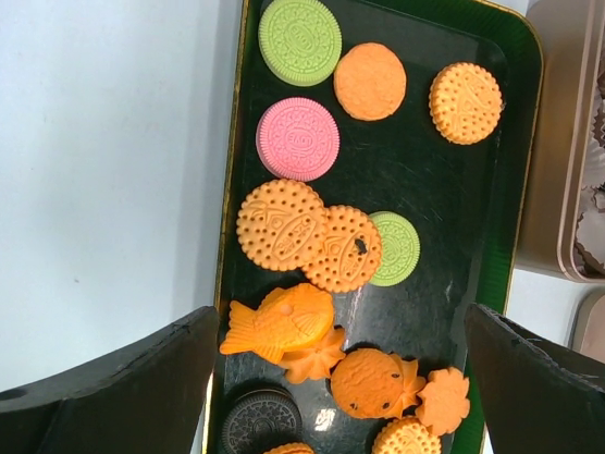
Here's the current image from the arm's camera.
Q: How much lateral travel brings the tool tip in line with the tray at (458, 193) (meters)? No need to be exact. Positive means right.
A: 0.08
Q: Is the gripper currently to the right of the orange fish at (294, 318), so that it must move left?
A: yes
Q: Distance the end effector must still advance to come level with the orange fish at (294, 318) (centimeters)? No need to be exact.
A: 4
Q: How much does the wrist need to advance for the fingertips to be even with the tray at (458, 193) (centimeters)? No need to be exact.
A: 13
